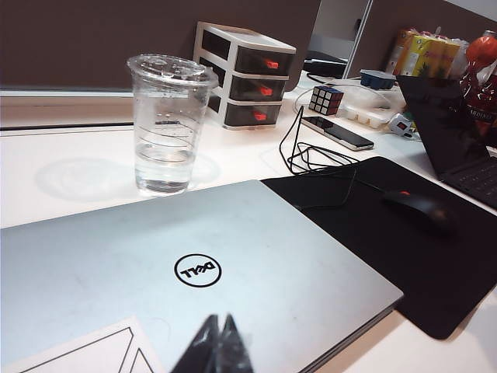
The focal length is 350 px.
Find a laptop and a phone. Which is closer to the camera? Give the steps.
Laptop: at (154, 256), depth ~ 30.1 cm
Phone: at (338, 131), depth ~ 77.2 cm
Depths: 30.1 < 77.2
Closer to the camera: laptop
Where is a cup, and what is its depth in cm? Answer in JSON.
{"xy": [168, 123], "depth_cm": 36.8}
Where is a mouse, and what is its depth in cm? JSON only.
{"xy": [419, 207], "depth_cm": 48.6}
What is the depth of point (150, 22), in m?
0.64
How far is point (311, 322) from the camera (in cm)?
27.9
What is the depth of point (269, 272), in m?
0.32
